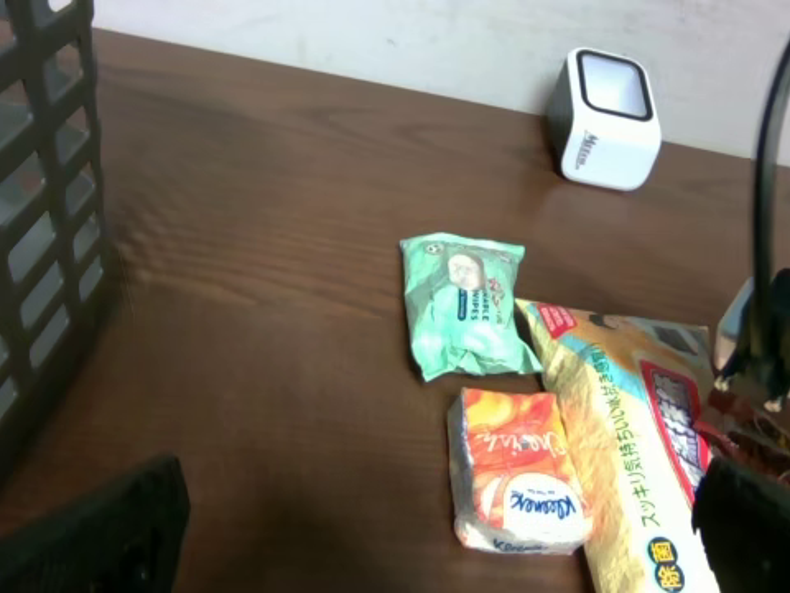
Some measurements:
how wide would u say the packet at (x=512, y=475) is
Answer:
approximately 5.5 cm
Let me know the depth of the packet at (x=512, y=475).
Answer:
approximately 23.4 cm
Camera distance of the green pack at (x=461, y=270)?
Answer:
approximately 31.7 cm
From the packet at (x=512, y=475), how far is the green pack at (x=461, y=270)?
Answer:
approximately 12.6 cm
